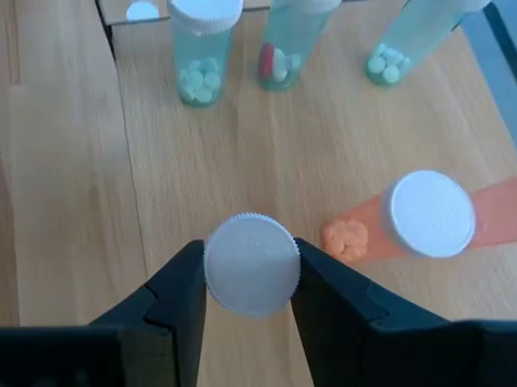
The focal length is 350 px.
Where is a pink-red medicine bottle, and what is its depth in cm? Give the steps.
Location: (252, 264)
Edge pixels: (252, 213), (252, 316)
Apparent size = 316 - 213 = 103 px
True size ≈ 2.7 cm
Distance from the camera = focal length · true size / apparent size = 350 · 2.7 / 103 = 9.2 cm
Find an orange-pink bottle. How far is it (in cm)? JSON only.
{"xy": [425, 219], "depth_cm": 10.1}
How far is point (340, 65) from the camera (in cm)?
18.6
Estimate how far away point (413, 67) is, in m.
0.181
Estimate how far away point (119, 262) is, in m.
0.293
